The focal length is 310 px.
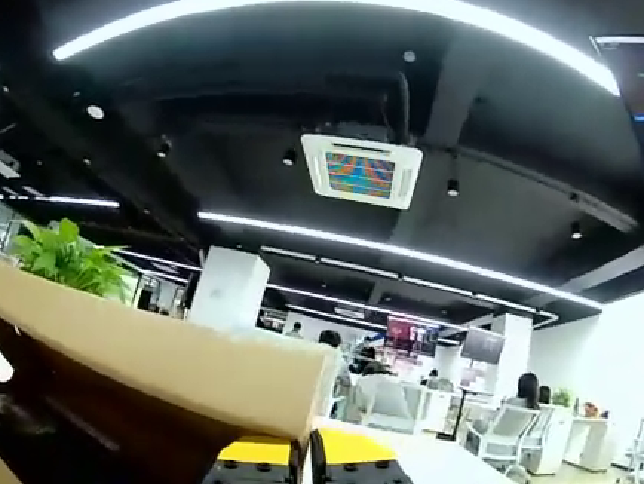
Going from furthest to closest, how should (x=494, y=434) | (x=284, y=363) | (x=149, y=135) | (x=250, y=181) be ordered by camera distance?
1. (x=250, y=181)
2. (x=149, y=135)
3. (x=494, y=434)
4. (x=284, y=363)

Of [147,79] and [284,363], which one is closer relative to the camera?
[284,363]

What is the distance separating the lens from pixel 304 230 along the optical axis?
13.705 ft

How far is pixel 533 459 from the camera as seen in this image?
2.37 meters

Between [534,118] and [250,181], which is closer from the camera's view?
[534,118]

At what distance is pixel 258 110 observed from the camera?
2.47 meters

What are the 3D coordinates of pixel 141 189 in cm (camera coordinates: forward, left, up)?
(389.2, 252.9, 83.6)

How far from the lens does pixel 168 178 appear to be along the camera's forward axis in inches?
142.16

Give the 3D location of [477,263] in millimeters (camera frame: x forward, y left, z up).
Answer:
(4115, -2240, -242)

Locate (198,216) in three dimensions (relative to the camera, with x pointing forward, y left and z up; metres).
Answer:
(4.468, 1.854, 0.432)

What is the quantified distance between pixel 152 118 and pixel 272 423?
3.30 metres

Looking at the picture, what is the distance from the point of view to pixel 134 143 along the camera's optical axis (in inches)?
117.35

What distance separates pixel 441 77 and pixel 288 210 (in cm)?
248.6

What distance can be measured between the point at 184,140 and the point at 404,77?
86.75 inches

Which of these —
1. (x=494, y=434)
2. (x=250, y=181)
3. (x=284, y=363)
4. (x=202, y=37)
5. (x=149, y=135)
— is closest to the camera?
(x=284, y=363)

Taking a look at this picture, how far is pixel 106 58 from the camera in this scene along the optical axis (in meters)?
1.87

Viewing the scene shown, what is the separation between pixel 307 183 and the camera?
10.903ft

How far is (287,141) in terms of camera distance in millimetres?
2767

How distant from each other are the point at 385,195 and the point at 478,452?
2483mm

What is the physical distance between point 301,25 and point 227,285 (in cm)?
436.3

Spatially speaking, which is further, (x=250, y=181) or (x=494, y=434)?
(x=250, y=181)

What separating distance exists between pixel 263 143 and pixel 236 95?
602 millimetres

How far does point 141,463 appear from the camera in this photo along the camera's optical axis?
0.636 ft
